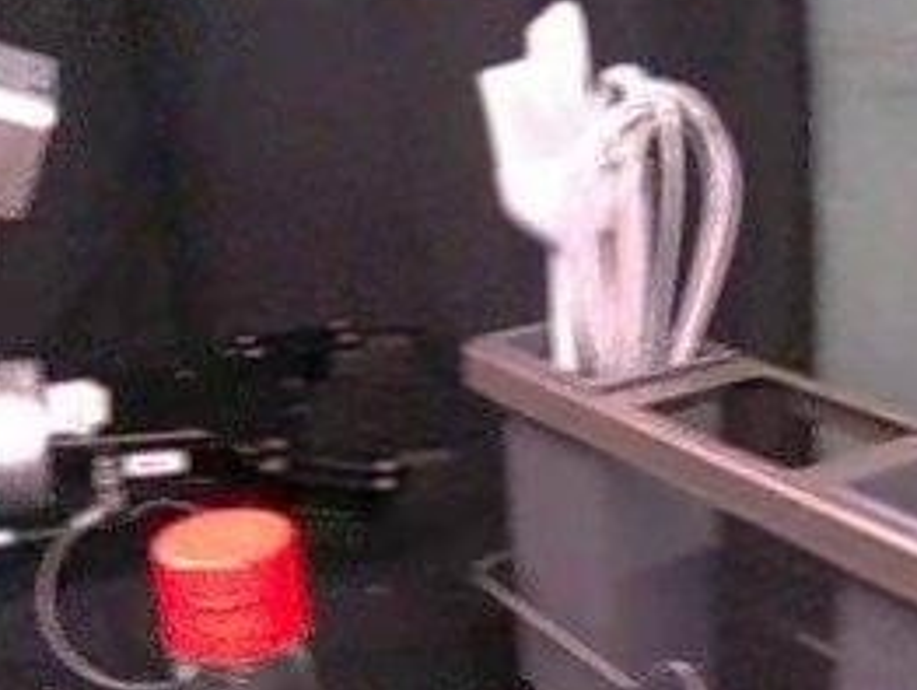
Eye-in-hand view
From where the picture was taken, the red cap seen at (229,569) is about 28 cm away.
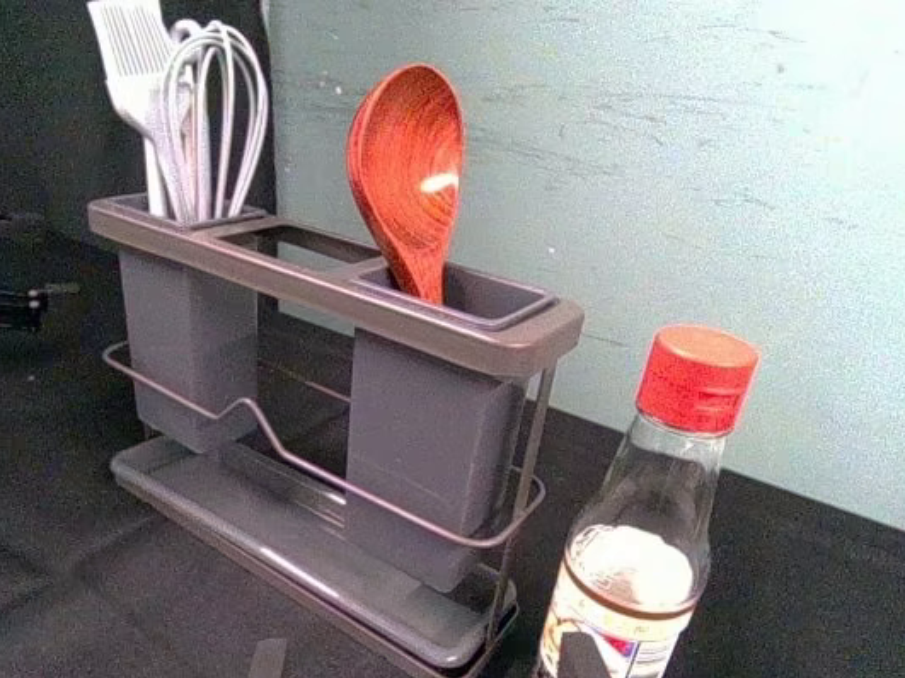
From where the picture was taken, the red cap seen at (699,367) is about 19 cm away.
